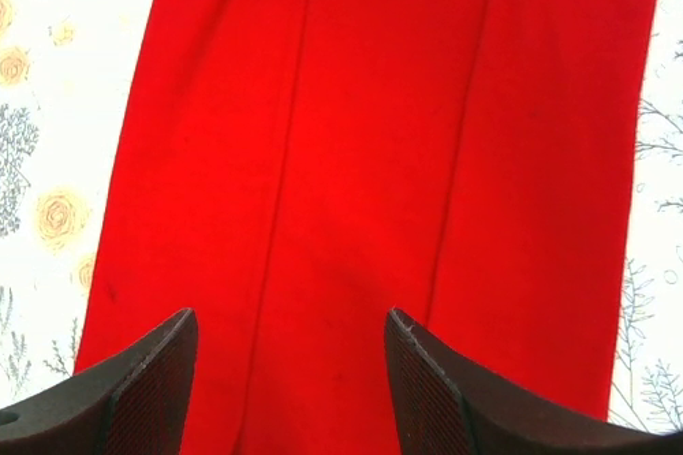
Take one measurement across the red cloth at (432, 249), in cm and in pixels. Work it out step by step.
Real span ≈ 26.3 cm
Edge pixels: (107, 210), (621, 272)
Span in pixels = √((621 − 107)² + (272 − 210)²) = 518 px
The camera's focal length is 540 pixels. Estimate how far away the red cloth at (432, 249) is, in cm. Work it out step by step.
Distance = focal length × real span ÷ span in pixels = 540 × 26.3 ÷ 518 = 27.4 cm
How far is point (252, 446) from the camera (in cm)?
26.8
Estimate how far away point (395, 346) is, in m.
0.135
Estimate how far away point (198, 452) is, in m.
0.271
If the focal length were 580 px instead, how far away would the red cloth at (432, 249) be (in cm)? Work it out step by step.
Distance = focal length × real span ÷ span in pixels = 580 × 26.3 ÷ 518 = 29.4 cm
